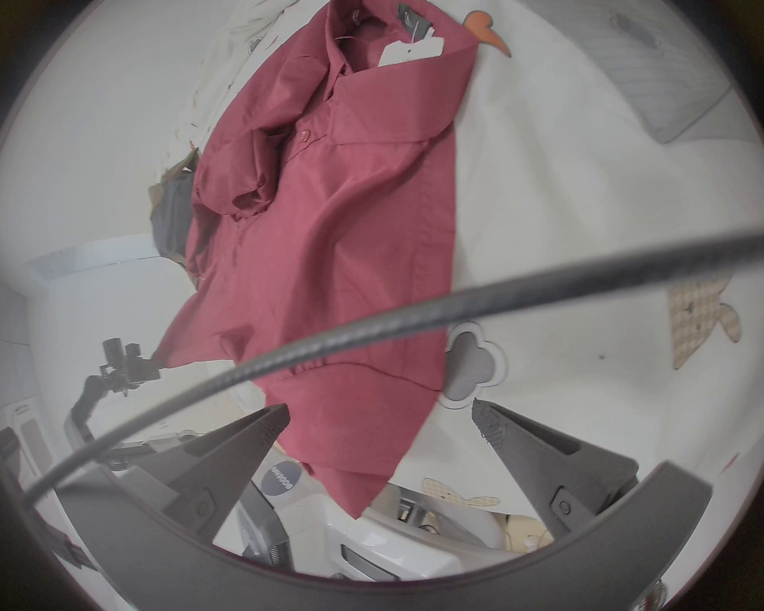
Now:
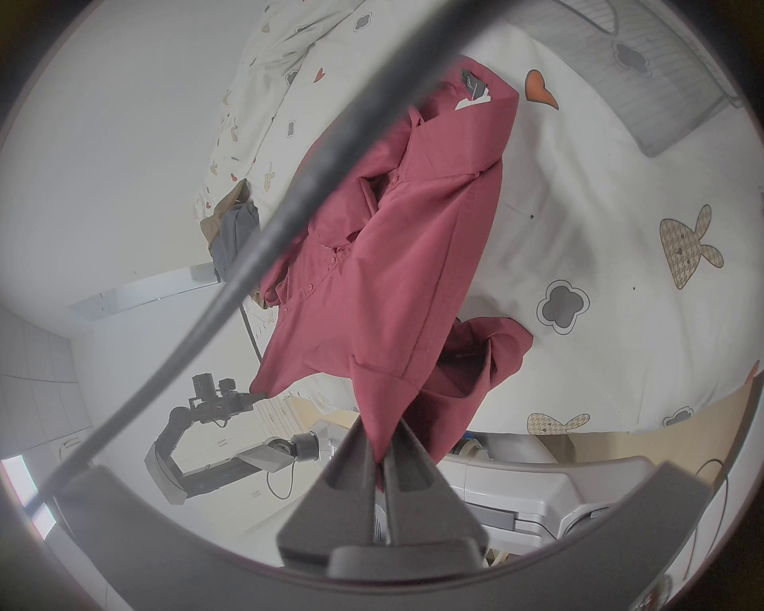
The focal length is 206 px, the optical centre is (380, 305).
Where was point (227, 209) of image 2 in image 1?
[171, 178]
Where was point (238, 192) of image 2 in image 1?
[188, 161]
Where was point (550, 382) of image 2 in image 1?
[447, 452]
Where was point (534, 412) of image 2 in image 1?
[428, 477]
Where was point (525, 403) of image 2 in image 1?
[417, 465]
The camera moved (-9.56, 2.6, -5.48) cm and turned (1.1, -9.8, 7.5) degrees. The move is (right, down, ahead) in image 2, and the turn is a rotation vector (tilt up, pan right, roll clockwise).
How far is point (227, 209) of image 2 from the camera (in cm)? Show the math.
Same point in image 1: (171, 178)
Lens distortion: too large to triangulate
Estimated depth ≈ 58.5 cm
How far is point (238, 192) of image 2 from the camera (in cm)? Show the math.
Same point in image 1: (188, 161)
Lens distortion: too large to triangulate
Estimated depth ≈ 60.8 cm
